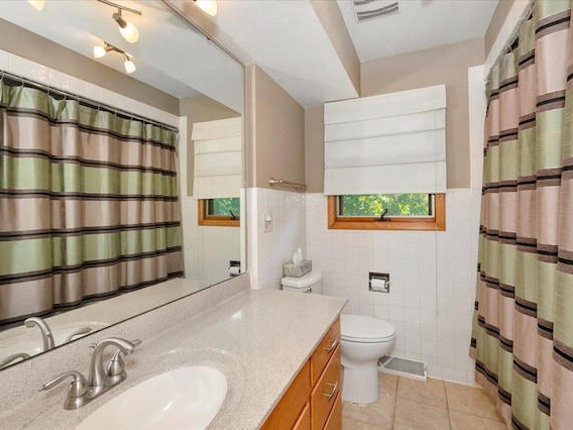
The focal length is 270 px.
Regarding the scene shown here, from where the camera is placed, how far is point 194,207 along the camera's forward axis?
135cm

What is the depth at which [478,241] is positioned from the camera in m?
1.86

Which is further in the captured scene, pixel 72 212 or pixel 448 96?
pixel 448 96

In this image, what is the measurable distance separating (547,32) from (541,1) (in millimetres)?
133

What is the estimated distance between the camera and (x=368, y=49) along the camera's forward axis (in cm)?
211

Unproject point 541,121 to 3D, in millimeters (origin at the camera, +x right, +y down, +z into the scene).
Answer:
(960, -351, 989)

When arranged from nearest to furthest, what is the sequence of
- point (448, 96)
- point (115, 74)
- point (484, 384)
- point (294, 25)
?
point (115, 74) → point (294, 25) → point (484, 384) → point (448, 96)

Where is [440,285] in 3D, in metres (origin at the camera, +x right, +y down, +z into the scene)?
(1.16, 0.52, 2.00)

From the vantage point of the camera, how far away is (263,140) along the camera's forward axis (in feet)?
5.83

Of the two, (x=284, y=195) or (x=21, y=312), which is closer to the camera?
(x=21, y=312)

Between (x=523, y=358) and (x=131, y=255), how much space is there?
1.68m

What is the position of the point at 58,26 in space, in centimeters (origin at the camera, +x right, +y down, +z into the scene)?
(-70, -58, 87)

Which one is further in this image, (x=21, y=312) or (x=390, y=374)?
(x=390, y=374)

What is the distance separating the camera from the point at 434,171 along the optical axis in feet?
6.47

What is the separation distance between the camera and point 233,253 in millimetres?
1606

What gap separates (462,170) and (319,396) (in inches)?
70.6

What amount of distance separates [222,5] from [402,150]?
59.6 inches

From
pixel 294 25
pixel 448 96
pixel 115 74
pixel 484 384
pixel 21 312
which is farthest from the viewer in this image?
pixel 448 96

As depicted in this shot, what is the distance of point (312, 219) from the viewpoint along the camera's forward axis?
7.99ft

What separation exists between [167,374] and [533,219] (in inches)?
60.2

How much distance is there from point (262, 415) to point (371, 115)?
2.12 m

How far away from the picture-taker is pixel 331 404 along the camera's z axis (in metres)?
1.24

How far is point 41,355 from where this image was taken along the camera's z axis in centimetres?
77
